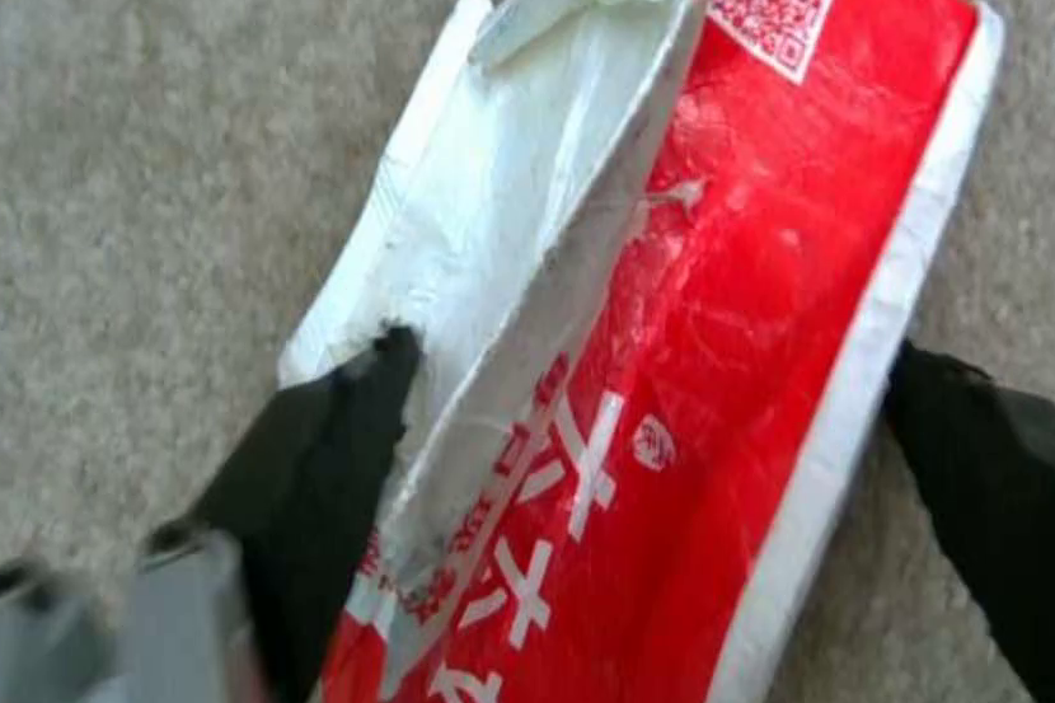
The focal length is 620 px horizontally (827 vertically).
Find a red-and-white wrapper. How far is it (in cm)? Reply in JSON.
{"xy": [693, 362], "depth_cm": 10.0}
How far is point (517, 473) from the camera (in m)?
0.102
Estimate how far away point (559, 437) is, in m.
0.101
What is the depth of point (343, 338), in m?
0.114
